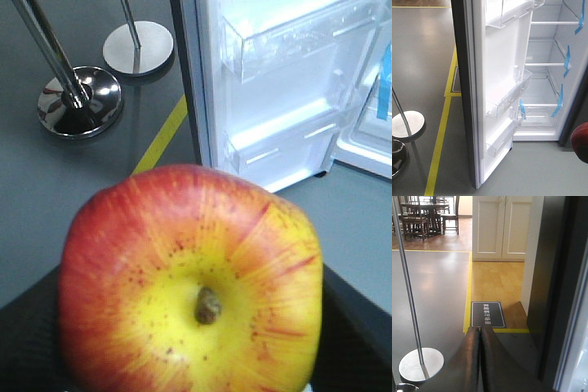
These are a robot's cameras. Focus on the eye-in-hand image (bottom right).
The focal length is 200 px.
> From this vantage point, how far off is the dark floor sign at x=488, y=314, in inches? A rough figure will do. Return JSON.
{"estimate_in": 73}
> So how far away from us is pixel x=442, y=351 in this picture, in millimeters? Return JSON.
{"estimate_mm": 1414}
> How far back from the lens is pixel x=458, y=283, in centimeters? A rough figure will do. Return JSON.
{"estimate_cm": 245}
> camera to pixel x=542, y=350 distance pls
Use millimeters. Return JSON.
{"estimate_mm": 637}
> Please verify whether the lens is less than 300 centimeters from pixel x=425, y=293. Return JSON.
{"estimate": true}
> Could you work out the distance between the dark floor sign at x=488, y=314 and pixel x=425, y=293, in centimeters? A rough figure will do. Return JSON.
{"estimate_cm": 78}
